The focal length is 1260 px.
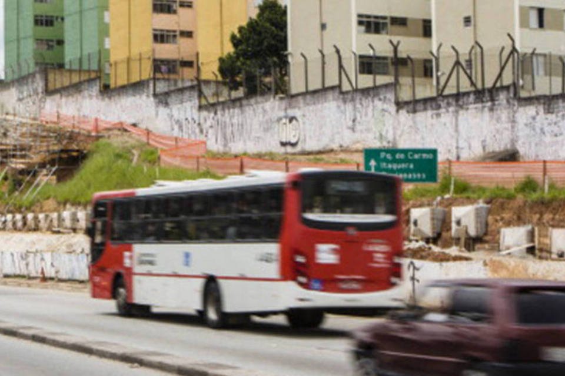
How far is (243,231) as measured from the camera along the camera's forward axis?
81.8 feet

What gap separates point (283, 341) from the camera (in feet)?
76.1

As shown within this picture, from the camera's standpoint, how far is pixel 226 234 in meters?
25.6

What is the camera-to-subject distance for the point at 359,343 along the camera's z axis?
1496 centimetres

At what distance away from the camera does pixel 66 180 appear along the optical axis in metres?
76.2

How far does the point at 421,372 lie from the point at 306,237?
33.3 ft

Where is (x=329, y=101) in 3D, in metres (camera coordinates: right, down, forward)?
(2.26, -4.11, 60.00)

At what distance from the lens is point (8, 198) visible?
2918 inches

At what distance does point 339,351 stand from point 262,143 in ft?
146

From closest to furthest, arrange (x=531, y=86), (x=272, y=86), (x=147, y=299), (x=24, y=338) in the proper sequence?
1. (x=24, y=338)
2. (x=147, y=299)
3. (x=531, y=86)
4. (x=272, y=86)

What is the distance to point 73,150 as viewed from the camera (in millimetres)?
77500

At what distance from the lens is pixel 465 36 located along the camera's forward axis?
66750 millimetres

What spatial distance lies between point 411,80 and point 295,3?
866 inches

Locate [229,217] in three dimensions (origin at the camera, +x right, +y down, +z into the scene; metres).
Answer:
(-1.08, 0.59, 25.41)

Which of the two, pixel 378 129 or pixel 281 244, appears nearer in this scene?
pixel 281 244

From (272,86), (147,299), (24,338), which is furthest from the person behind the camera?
(272,86)

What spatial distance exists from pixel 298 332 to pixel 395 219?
3.16m

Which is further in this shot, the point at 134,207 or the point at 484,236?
the point at 484,236

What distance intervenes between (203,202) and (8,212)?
1868 inches

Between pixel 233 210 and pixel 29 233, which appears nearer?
pixel 233 210

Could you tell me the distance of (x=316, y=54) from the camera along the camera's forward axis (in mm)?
73812

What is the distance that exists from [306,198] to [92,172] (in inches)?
1908

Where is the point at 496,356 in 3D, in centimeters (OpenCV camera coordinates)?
(204, 161, 1200)
